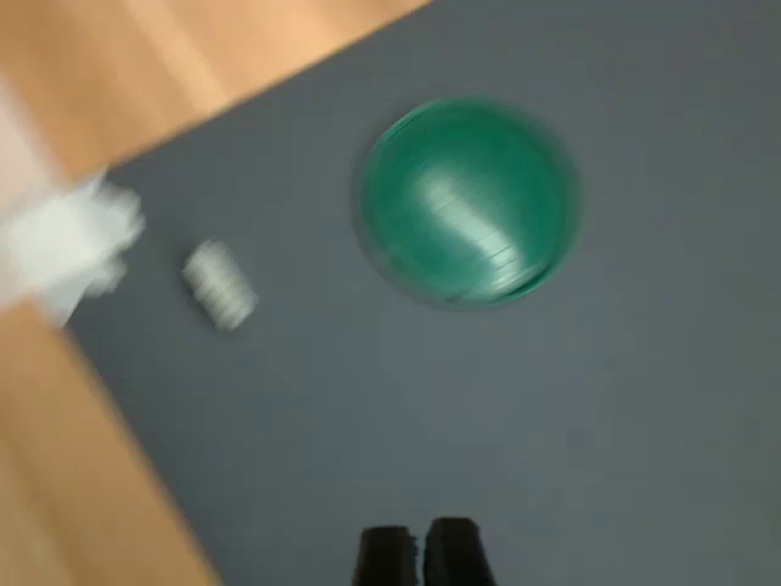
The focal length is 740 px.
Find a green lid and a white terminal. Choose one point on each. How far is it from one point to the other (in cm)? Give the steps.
Green lid: at (465, 200), depth ≈ 30.5 cm
White terminal: at (219, 283), depth ≈ 27.0 cm
Difference across the image ≈ 10.0 cm
Depth difference = 30.5 - 27.0 = 3.5 cm
Total distance = √(difference across the image² + depth difference²) = √(10.0² + 3.5²) = 10.6 cm
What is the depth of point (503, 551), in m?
0.286
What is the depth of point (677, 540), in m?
0.296
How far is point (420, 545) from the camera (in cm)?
28.3
